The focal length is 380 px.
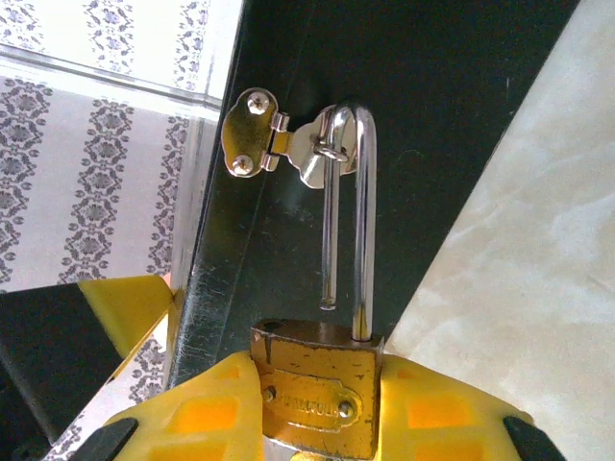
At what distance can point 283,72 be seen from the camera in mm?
99

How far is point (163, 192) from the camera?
0.714 m

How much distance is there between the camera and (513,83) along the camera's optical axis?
10.9 cm

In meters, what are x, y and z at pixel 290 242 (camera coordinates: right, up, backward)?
(-0.006, -0.003, -0.127)

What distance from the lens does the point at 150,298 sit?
0.543ft

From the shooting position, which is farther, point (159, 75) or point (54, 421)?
point (159, 75)

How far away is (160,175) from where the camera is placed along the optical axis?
2.357 feet

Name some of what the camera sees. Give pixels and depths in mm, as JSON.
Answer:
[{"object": "shackle", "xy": [363, 230], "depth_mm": 91}, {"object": "padlock", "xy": [317, 389], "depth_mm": 82}, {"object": "dark-blue box", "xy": [404, 86], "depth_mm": 106}, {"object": "silver clasp", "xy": [252, 133], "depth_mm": 103}]

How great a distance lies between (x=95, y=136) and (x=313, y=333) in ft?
2.428

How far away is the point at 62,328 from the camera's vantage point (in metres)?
0.146

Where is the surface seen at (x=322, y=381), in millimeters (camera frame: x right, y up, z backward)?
(3, -32, -82)

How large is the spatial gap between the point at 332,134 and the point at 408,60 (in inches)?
1.16

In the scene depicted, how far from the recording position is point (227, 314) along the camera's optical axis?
0.142 metres

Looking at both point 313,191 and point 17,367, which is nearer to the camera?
point 313,191

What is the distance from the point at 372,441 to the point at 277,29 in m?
0.096

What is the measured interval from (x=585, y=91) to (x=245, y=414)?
0.111 metres

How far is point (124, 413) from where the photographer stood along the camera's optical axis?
6.6 centimetres

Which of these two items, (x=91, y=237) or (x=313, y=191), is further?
(x=91, y=237)
